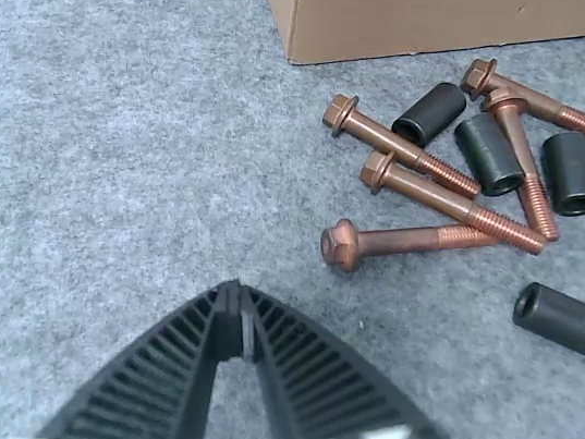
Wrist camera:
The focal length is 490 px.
(1) Find how much deeper the spot at pixel (331, 247) is than the spot at pixel (181, 342) in this image.
Solution: 0.080 m.
(2) Find how much deeper the spot at pixel (172, 52) is than the spot at pixel (321, 264) in this image.
Solution: 0.048 m.
(3) Find how much deeper the spot at pixel (280, 35) is than the spot at pixel (151, 416) in this image.
Solution: 0.174 m.
(4) Guess how far the spot at pixel (35, 224) is from the lens.
Solution: 0.190 m.
(5) Measure the spot at pixel (35, 224) to the spot at pixel (181, 342), straight line.
Solution: 0.117 m.
